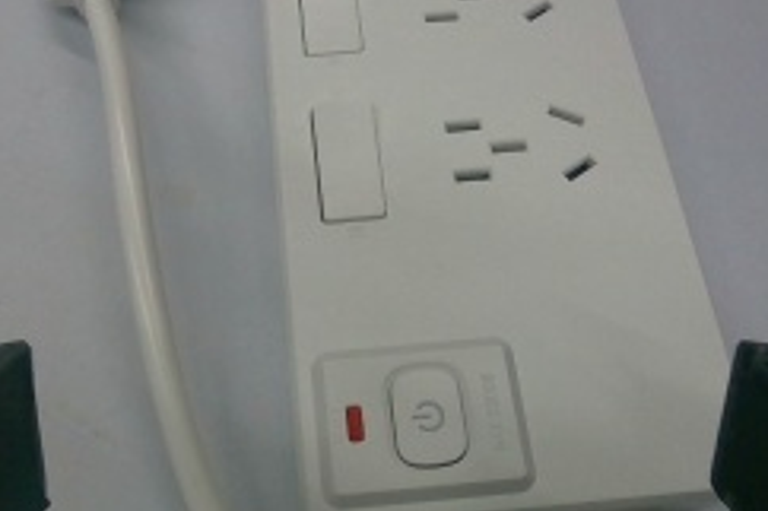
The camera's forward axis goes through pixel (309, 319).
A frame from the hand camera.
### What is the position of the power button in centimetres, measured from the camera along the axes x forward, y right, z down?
(12.6, 2.2, 2.2)

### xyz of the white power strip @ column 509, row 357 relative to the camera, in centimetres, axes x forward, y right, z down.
(13.3, 3.8, 0.7)

